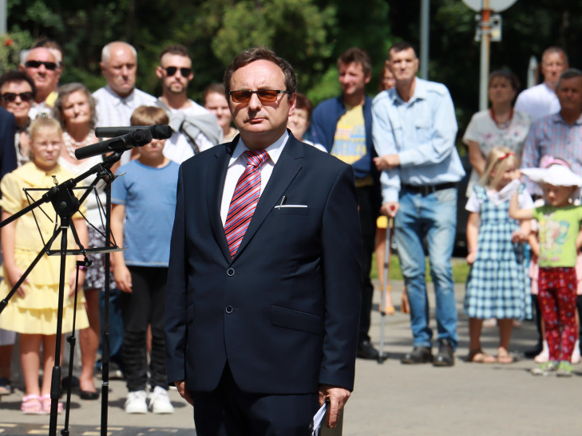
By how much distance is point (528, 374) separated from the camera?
1853 cm

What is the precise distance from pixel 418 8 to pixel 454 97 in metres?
3.28

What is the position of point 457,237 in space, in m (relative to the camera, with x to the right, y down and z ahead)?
(2.65, 0.32, 38.75)

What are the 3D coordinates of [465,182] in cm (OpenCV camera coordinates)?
(283, -58, 3958)

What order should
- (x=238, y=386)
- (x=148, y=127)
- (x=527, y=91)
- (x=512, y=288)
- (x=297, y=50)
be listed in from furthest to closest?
1. (x=297, y=50)
2. (x=527, y=91)
3. (x=512, y=288)
4. (x=148, y=127)
5. (x=238, y=386)

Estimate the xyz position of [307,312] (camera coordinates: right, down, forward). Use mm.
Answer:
(57, 326, 8368)

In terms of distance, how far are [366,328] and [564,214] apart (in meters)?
2.26

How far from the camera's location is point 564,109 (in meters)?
19.8

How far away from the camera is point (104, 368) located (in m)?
9.99

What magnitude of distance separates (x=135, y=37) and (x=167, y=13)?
1405mm

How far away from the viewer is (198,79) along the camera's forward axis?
201ft

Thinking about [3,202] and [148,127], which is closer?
[148,127]

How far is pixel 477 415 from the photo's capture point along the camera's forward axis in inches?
603

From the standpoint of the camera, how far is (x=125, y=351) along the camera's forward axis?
15.8 meters

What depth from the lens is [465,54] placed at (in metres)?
65.9

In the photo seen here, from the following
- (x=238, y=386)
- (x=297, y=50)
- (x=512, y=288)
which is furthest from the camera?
(x=297, y=50)

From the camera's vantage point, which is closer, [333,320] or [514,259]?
[333,320]

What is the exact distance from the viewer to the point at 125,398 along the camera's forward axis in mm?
16673

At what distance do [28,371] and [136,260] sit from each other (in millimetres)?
1004

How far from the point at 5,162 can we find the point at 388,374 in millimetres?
3660

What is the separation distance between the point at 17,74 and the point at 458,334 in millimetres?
7020

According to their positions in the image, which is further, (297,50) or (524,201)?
(297,50)

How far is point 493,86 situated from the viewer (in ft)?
69.3
